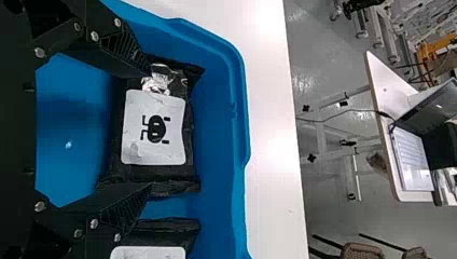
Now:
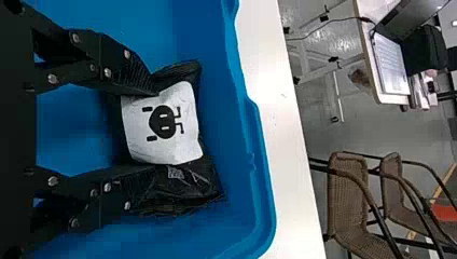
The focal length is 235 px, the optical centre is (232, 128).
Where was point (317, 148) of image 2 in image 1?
[330, 227]
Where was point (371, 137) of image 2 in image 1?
[391, 221]
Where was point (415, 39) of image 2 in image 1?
[437, 136]
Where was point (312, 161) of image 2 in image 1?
[323, 241]
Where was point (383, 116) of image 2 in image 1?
hidden
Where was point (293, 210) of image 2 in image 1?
out of view
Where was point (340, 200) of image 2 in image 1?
out of view
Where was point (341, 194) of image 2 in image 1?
out of view
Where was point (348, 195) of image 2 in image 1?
out of view
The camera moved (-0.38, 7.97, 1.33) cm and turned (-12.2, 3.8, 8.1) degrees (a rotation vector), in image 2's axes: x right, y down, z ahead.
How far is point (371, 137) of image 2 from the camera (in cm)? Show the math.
Match in image 1: (391, 221)
Lens distortion: small
With the camera's turn undone = (391, 221) rotated by (12.2, -3.8, -8.1) degrees = (369, 145)
Shift in y = 145 - 137 = 8 px, too small to triangulate
Depth ≈ 238.9 cm
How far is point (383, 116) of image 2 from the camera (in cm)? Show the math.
Match in image 1: hidden, so can't triangulate
Depth ≈ 271.8 cm
